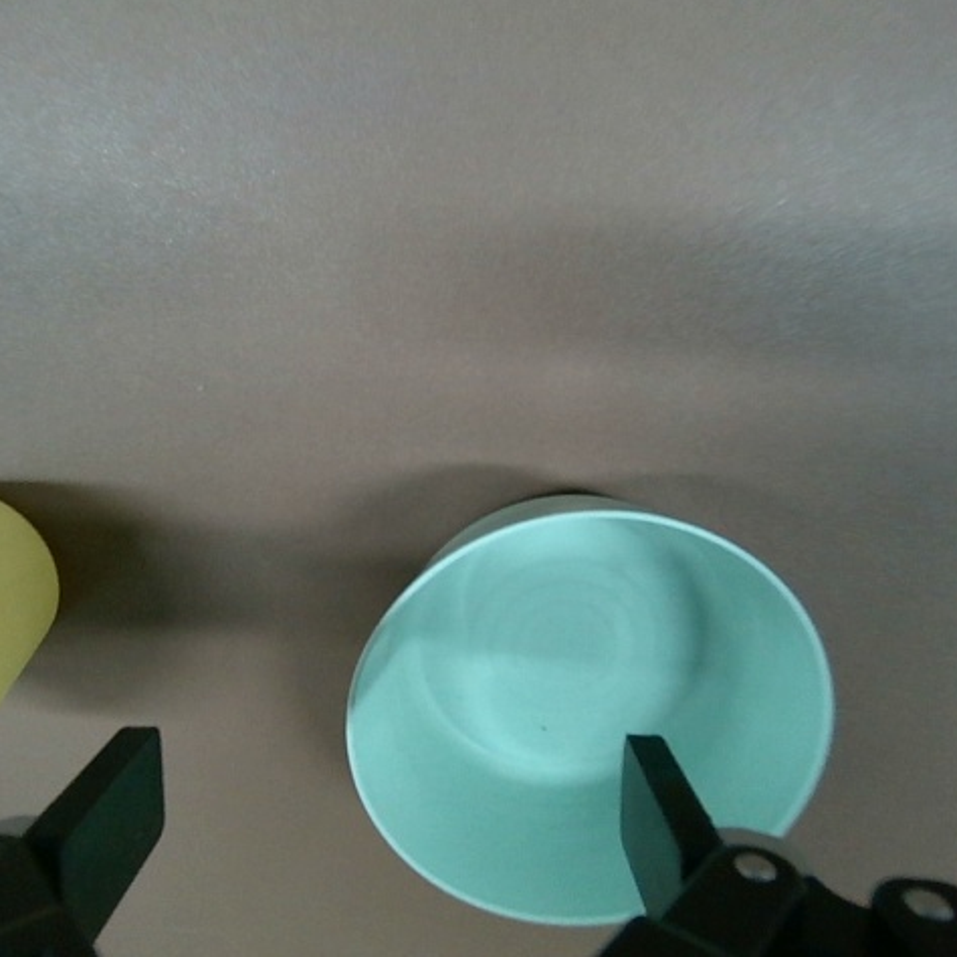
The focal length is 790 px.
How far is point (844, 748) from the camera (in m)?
0.247
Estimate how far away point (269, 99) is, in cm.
19.1
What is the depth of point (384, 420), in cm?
21.5
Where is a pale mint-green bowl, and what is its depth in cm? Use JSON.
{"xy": [572, 624], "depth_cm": 23.2}
